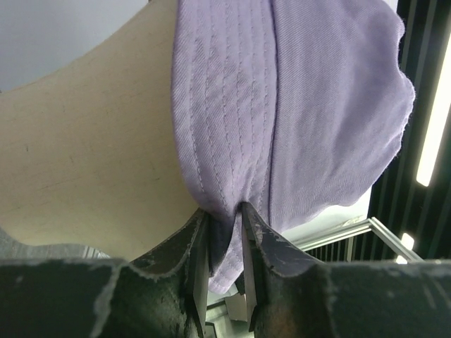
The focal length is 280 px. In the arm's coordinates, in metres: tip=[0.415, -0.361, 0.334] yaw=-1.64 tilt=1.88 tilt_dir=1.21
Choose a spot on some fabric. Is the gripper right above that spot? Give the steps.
Fabric: at (304, 148)
Where the gripper would land: (225, 203)
Gap right in the image: about -0.017 m, after correcting for the viewing angle (in raw pixels, the point is right of the landing spot)
Gap up in the image: about -0.001 m
Image right, in the arm's axes = (cos(yaw), sin(yaw)) = (cos(-1.64), sin(-1.64)) = (-0.069, -0.998)
Image up, in the arm's axes = (-sin(yaw), cos(yaw)) = (0.998, -0.069)
Move = gap right * image right + gap up * image up = -0.017 * (-0.069, -0.998) + (-0.001) * (0.998, -0.069) = (0.000, 0.017) m
New position = tip + move = (0.415, -0.361) + (0.000, 0.017) = (0.415, -0.344) m
Length of the move = sqrt(0.000^2 + 0.017^2) = 0.017 m
Lined up (within 0.02 m)? 0.017 < 0.02, so yes
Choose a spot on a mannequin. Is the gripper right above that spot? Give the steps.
Mannequin: at (107, 132)
Where the gripper would land: (225, 203)
Gap right in the image: about -0.055 m
Gap up in the image: about -0.015 m, after correcting for the viewing angle (in raw pixels, the point is above the landing spot)
Image right, in the arm's axes = (cos(yaw), sin(yaw)) = (cos(-1.64), sin(-1.64)) = (-0.069, -0.998)
Image up, in the arm's axes = (-sin(yaw), cos(yaw)) = (0.998, -0.069)
Move = gap right * image right + gap up * image up = -0.055 * (-0.069, -0.998) + (-0.015) * (0.998, -0.069) = (-0.011, 0.056) m
New position = tip + move = (0.415, -0.361) + (-0.011, 0.056) = (0.404, -0.305) m
Length of the move = sqrt((-0.011)^2 + 0.056^2) = 0.057 m
Lined up (within 0.02 m)? 0.057 >= 0.02, so no
